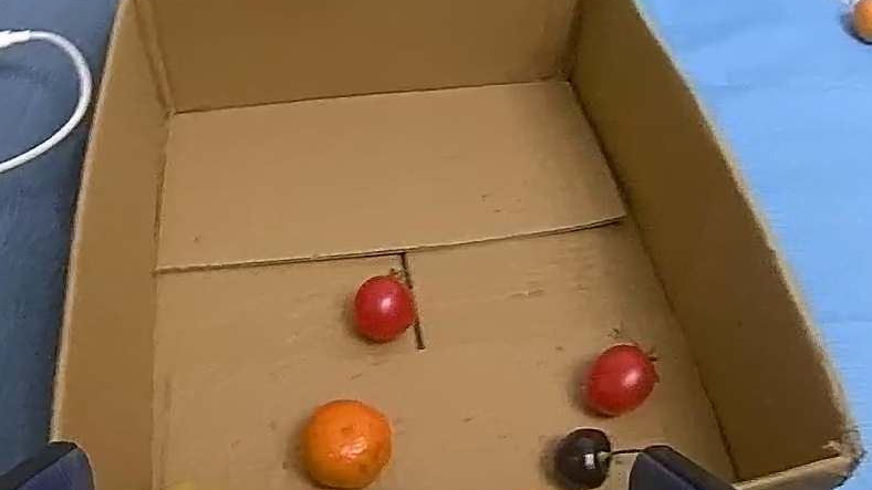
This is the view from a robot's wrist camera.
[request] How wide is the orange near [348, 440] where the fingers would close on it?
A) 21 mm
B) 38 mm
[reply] B
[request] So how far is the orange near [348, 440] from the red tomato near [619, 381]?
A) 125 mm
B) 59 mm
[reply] A
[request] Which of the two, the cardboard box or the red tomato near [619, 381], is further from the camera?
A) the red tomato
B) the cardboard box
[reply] B
